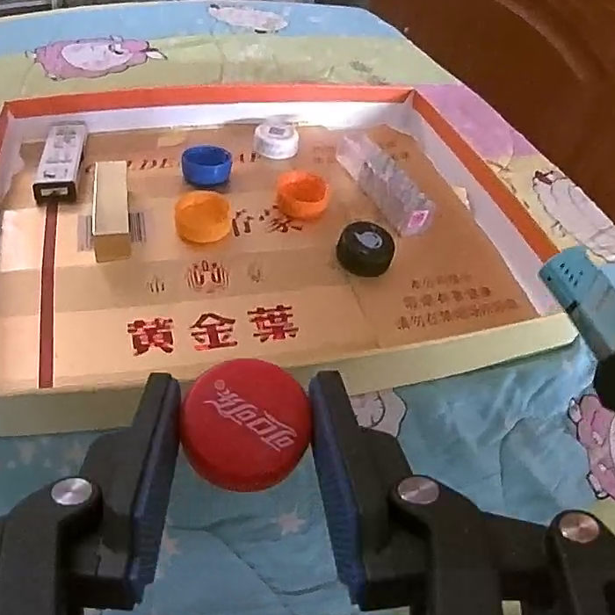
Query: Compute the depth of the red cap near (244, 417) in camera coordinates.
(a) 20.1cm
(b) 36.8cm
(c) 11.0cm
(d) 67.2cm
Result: c
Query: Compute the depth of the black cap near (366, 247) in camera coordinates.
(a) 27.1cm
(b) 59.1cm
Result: a
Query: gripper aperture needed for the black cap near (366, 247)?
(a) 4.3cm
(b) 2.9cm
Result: b
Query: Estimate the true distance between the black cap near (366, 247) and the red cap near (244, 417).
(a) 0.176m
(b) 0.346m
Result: a
